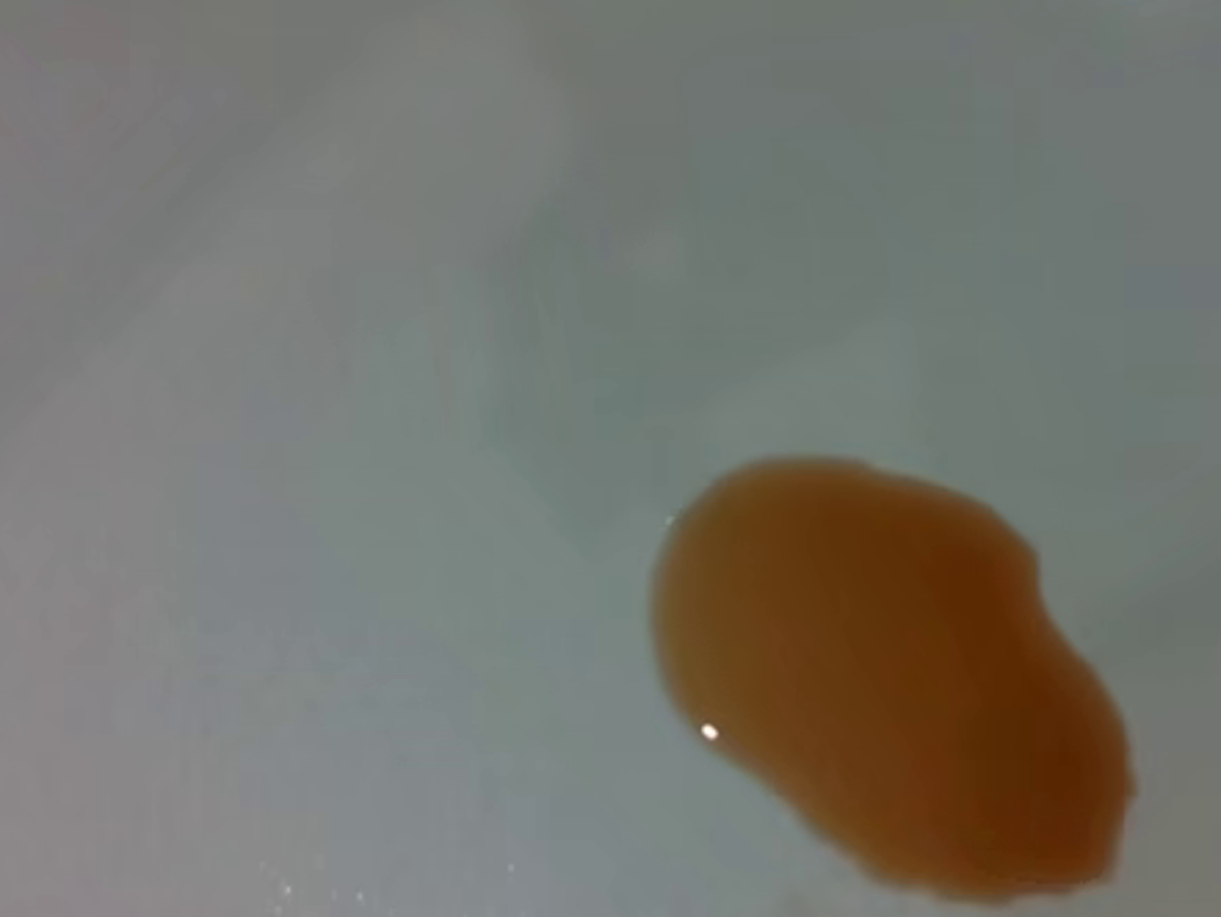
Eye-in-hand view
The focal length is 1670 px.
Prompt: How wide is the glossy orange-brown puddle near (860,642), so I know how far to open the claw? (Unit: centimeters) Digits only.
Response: 5.2

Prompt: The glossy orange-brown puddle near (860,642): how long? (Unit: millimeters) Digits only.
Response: 79

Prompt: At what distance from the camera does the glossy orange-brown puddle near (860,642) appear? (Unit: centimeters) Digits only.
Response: 24.5

